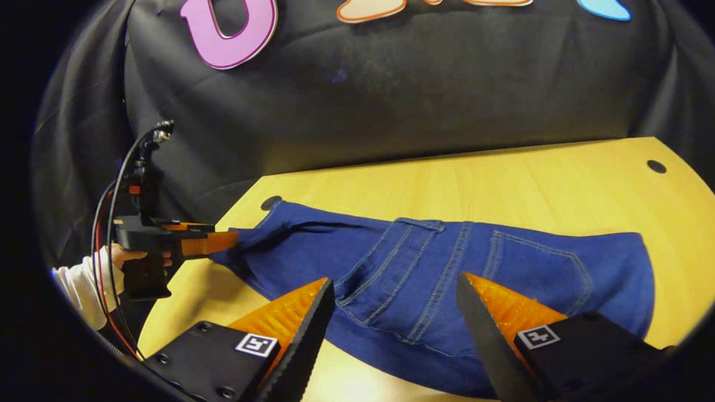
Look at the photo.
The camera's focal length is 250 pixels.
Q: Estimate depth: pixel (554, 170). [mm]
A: 339 mm
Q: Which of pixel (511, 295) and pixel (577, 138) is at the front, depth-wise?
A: Pixel (511, 295)
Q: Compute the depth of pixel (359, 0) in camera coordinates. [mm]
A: 287 mm
